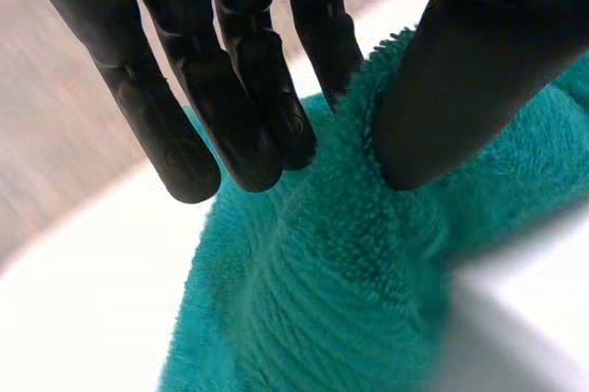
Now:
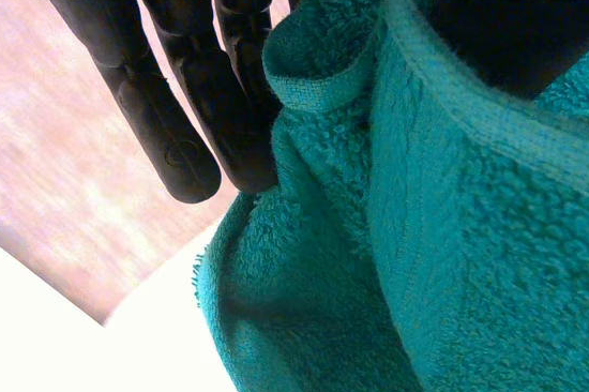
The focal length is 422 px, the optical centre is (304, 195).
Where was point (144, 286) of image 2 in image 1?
[45, 235]
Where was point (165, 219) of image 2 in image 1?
[73, 161]
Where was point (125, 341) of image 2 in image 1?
[10, 289]
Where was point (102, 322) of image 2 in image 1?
out of view
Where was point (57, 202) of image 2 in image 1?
out of view
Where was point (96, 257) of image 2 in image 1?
out of view
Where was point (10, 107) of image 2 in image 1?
out of view
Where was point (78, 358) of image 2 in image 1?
out of view
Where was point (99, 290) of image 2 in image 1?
out of view
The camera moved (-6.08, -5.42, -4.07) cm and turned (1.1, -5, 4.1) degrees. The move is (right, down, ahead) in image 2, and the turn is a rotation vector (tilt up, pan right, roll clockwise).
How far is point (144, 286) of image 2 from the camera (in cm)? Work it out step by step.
Same point in image 1: (45, 235)
Lens distortion: small
Without the rotation = (45, 235) rotated by (-1.1, 5, -4.1) degrees = (96, 257)
Disparity in x = 96 − 144 = -48 px
Pixels from centre = 96 − 304 = -208 px
Depth = (focal length × move right − pixels from centre × move ahead) / disparity = (422 × (-6.08) − (-208) × (-4.07)) / (-48) = (-2565.76 − 846.56) / (-48) = -3412.32 / (-48) = 71.1 cm
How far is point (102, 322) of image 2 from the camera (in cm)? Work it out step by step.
Same point in image 1: out of view, so can't triangulate
Depth by eye ≈ 68.9 cm
